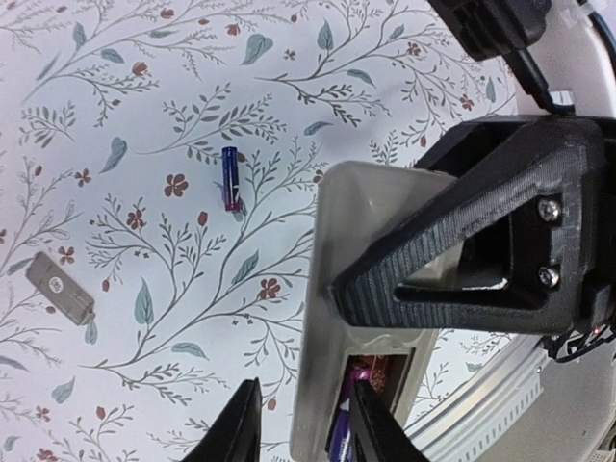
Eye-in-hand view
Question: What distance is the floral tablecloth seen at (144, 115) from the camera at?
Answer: 8.0 inches

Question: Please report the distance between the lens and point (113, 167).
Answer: 7.7 inches

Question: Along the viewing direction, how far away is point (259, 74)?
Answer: 8.9 inches

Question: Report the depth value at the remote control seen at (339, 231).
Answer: 3.6 inches

